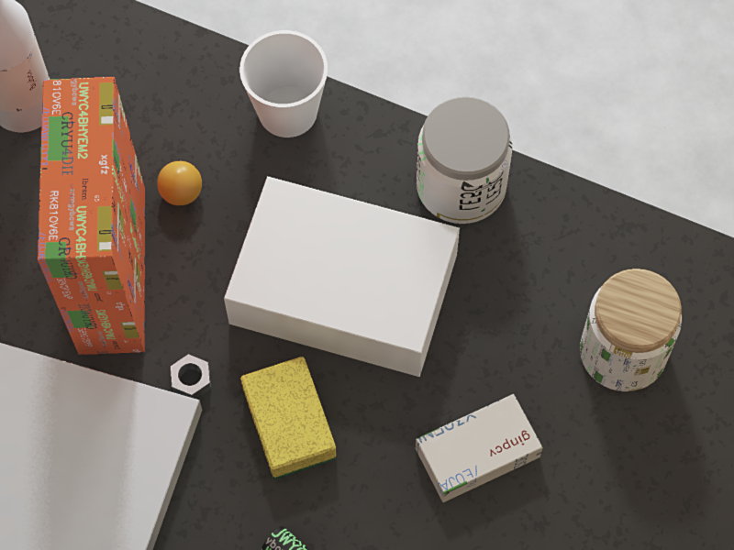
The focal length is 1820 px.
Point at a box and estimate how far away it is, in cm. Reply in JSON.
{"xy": [342, 276], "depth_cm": 154.8}
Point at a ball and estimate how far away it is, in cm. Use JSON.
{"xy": [179, 183], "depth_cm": 160.7}
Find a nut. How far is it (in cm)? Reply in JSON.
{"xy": [184, 367], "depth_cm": 156.9}
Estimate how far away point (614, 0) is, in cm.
250.6
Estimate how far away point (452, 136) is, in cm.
155.4
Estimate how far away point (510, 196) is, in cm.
164.2
